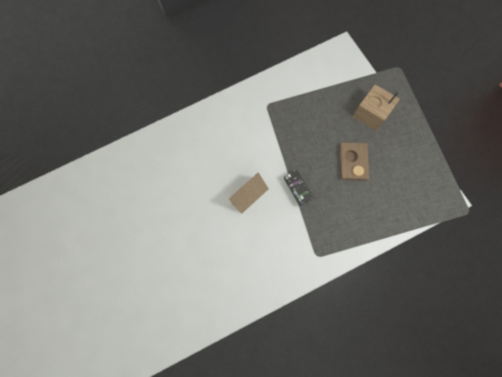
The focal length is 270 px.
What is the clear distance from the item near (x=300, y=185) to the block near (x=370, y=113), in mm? 212 mm
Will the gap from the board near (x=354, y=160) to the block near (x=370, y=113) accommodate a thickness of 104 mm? no
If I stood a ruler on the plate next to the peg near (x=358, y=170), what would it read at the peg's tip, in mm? 8 mm
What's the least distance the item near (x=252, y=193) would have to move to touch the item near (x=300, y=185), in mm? 44 mm
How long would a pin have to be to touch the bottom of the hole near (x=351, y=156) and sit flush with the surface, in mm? 13 mm
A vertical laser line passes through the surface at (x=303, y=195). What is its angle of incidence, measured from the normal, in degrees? 0 deg
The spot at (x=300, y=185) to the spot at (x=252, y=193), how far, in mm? 116 mm
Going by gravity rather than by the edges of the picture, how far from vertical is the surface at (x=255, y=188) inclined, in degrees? 32 deg
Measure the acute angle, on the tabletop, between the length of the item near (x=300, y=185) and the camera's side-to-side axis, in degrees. 63 deg
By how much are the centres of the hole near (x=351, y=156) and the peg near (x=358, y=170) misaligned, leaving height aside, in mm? 42 mm
